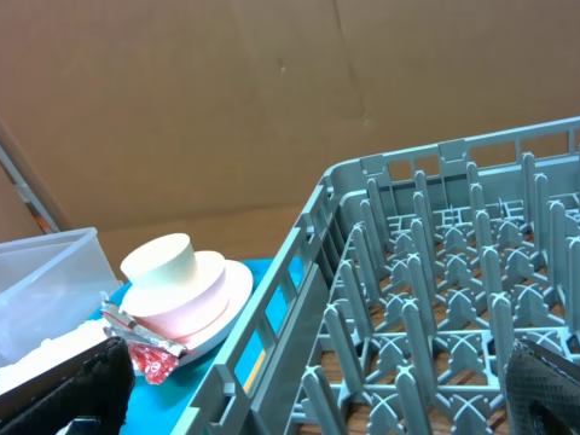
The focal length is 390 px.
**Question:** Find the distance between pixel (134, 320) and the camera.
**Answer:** approximately 39.3 cm

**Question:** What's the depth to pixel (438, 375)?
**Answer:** approximately 28.9 cm

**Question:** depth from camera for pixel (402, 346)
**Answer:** approximately 31.2 cm

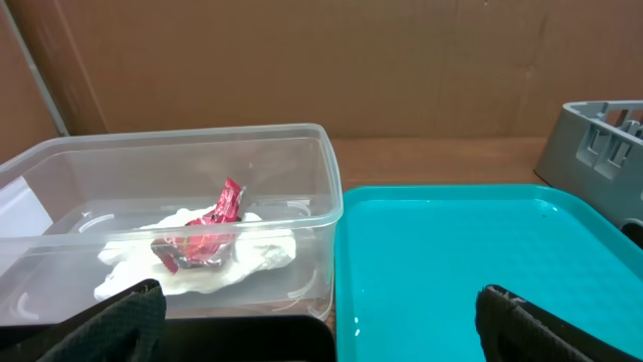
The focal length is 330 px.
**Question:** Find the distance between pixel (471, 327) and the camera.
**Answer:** approximately 26.6 cm

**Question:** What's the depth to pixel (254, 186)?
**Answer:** approximately 41.5 cm

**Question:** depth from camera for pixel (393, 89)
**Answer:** approximately 57.4 cm

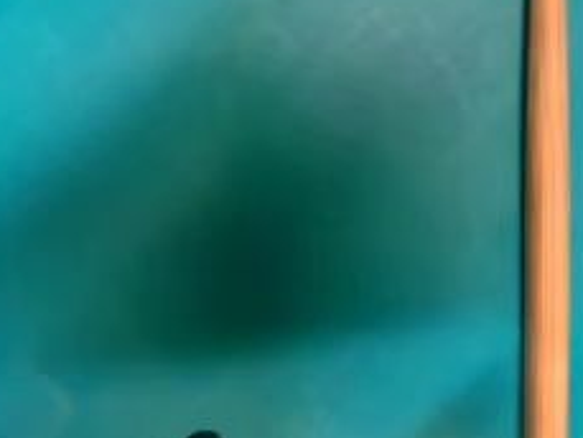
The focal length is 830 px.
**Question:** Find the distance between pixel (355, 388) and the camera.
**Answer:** approximately 13.9 cm

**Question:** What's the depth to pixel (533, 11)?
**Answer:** approximately 13.2 cm

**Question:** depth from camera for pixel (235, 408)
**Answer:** approximately 13.9 cm

